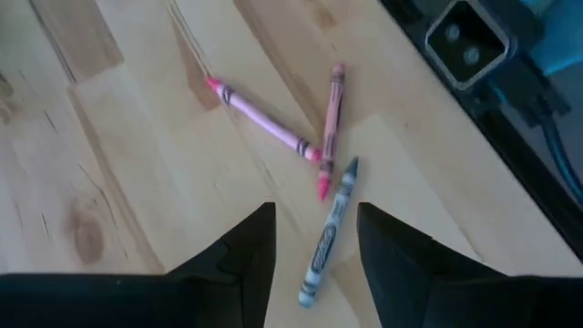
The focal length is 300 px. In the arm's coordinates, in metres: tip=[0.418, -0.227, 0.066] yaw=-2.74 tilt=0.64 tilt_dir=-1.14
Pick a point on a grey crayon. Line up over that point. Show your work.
Grey crayon: pixel (328, 231)
Going straight down, the gripper lands at: (313, 232)
Gap right in the picture ≈ 0.009 m
Gap up in the picture ≈ 0.000 m
Picture right, in the arm's axes = (cos(yaw), sin(yaw)) = (cos(-2.74), sin(-2.74)) = (-0.920, -0.391)
Picture up, in the arm's axes = (-sin(yaw), cos(yaw)) = (0.391, -0.920)
Move = gap right × picture right + gap up × picture up = 0.009 × (-0.920, -0.391) + 0.000 × (0.391, -0.920) = (-0.008, -0.004) m
Goal = tip + move = (0.418, -0.227) + (-0.008, -0.004) = (0.410, -0.231) m
Length of the move = √((-0.008)² + (-0.004)²) = 0.009 m
Already lined up (within 0.02 m)? 0.009 < 0.02, so yes
